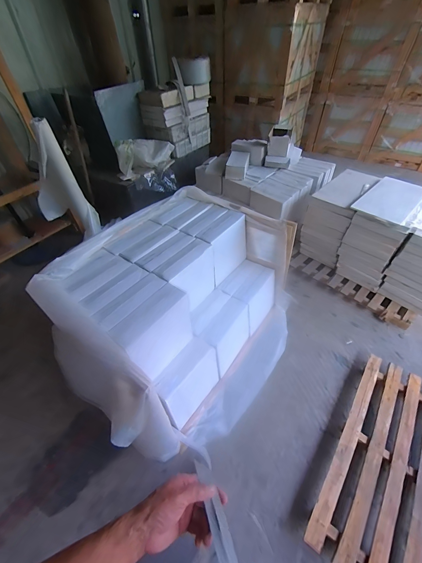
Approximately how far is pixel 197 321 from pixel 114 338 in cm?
48.9

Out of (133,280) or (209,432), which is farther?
(209,432)

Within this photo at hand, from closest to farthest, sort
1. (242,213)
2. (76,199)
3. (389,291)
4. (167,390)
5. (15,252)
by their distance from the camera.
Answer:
1. (167,390)
2. (242,213)
3. (389,291)
4. (76,199)
5. (15,252)

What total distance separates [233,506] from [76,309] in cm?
111.7

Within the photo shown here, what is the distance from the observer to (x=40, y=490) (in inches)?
49.56

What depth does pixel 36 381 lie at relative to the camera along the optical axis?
162.2 cm

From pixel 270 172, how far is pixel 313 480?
7.331 feet

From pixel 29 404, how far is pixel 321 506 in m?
1.70

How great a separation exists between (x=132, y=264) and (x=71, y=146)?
6.092 feet

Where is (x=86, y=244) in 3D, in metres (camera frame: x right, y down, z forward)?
(-0.602, -0.177, 1.221)

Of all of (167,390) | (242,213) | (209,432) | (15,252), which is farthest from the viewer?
(15,252)

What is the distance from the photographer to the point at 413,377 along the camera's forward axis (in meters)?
1.48

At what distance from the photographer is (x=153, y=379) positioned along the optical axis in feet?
3.47

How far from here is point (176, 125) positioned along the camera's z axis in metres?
2.52

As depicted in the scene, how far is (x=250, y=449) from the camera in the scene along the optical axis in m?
1.27

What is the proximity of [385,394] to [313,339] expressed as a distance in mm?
479

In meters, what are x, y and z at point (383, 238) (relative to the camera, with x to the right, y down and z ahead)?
(1.152, -0.288, 1.693)

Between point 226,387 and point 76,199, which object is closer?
point 226,387

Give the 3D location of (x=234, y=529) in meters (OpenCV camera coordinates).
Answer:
(0.103, 1.079, 1.104)

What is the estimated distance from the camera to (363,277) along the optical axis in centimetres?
193.5

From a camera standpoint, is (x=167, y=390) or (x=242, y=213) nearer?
(x=167, y=390)

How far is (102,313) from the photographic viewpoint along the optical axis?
975 millimetres

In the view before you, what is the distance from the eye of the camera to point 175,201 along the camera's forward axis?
5.128 ft
